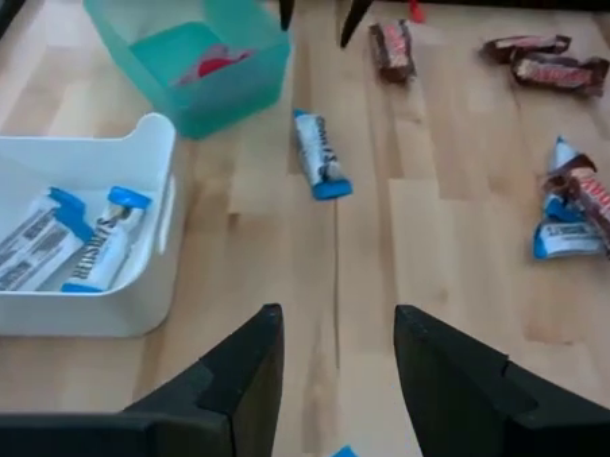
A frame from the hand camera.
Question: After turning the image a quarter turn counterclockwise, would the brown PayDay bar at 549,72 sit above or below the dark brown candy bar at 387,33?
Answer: above

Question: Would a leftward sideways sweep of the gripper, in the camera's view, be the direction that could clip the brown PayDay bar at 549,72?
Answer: no

